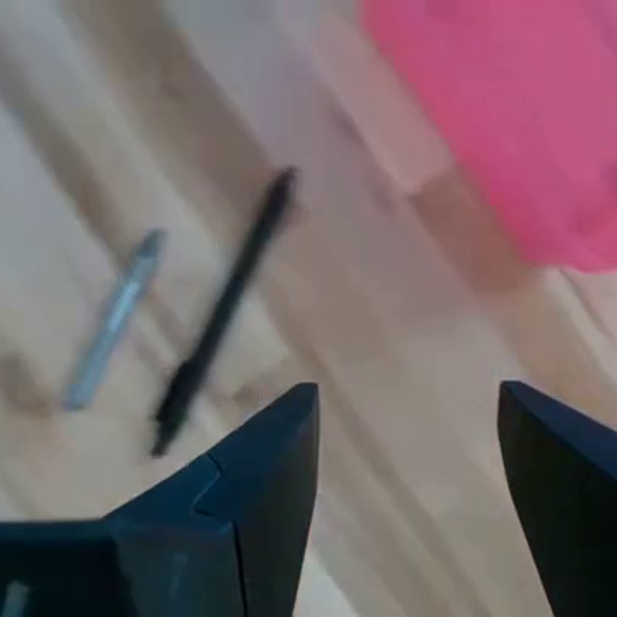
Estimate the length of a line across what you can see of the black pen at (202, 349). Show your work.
Physical size ≈ 14.6 cm
Edges: (152, 451), (291, 168)
Apparent size = √((291 − 152)² + (451 − 168)²) = 315 px
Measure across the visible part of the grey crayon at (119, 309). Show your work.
Physical size ≈ 9.0 cm
Edges: (70, 408), (159, 230)
Apparent size = √((159 − 70)² + (408 − 230)²) = 199 px
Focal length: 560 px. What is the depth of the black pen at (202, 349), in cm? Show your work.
Distance from the camera = focal length × physical size ÷ apparent size = 560 × 14.6 ÷ 315 = 26.0 cm
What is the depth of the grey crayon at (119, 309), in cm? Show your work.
Distance from the camera = focal length × physical size ÷ apparent size = 560 × 9.0 ÷ 199 = 25.3 cm
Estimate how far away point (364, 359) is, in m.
0.27
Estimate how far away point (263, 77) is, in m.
0.27
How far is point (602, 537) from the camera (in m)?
0.07
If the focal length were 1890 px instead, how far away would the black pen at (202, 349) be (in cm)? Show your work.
Distance from the camera = focal length × physical size ÷ apparent size = 1890 × 14.6 ÷ 315 = 87.6 cm
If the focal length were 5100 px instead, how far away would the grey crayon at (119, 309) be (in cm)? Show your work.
Distance from the camera = focal length × physical size ÷ apparent size = 5100 × 9.0 ÷ 199 = 230.7 cm
